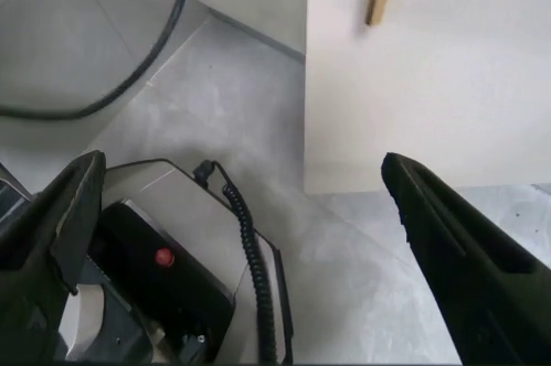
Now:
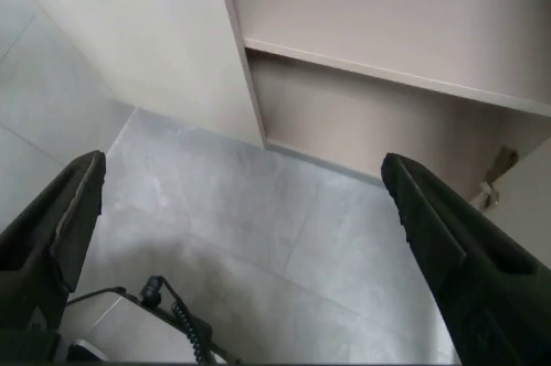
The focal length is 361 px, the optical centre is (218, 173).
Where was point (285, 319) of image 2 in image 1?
[318, 245]
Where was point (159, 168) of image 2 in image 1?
[221, 79]
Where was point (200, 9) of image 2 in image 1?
out of view
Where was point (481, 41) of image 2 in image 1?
out of view
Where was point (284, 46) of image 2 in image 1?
out of view
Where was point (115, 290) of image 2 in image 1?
[169, 161]
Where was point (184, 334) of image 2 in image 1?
[235, 216]
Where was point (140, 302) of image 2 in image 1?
[192, 178]
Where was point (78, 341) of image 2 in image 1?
[125, 200]
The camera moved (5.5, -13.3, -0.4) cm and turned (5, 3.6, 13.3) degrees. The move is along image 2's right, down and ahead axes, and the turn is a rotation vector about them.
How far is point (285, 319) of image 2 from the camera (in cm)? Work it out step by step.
Same point in image 1: (318, 245)
Lens distortion: small
Corrected for the turn = (318, 245) rotated by (-5, -3.6, -13.3) degrees = (313, 254)
Parallax in y = 254 - 319 = -65 px
Pixels from centre = 254 - 173 = 81 px
Depth = (focal length * move down - pixels from centre * move ahead) / parallax = (361 * (-13.3) - 81 * (-0.4)) / (-65) = (-4801.3 - (-32.4)) / (-65) = -4768.9 / (-65) = 73.4 cm
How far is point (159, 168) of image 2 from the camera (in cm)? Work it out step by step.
Same point in image 1: (221, 79)
Lens distortion: small
Corrected for the turn = (221, 79) rotated by (-5, -3.6, -13.3) degrees = (181, 116)
Parallax in y = 116 - 168 = -52 px
Pixels from centre = 116 - 173 = -57 px
Depth = (focal length * move down - pixels from centre * move ahead) / parallax = (361 * (-13.3) - (-57) * (-0.4)) / (-52) = (-4801.3 - 22.8) / (-52) = -4824.1 / (-52) = 92.8 cm
